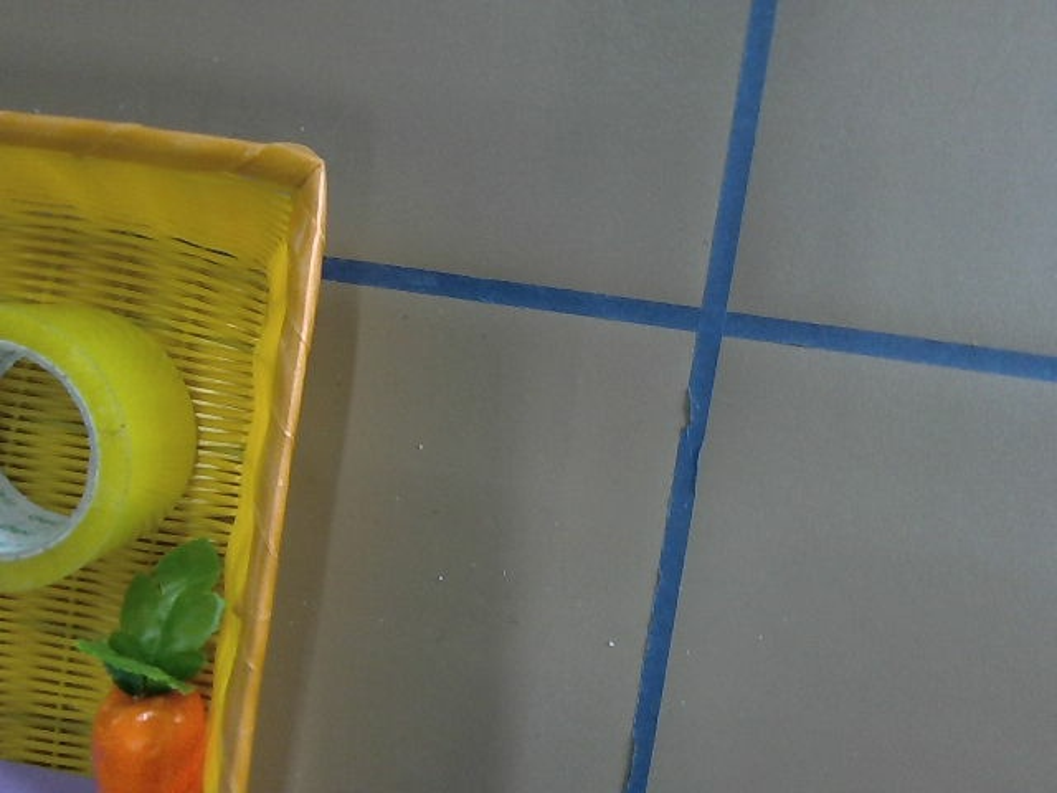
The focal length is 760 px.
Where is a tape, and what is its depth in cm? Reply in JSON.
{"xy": [126, 389], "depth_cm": 28.3}
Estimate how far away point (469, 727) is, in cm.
33.2
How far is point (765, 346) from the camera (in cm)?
31.3
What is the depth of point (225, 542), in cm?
33.1
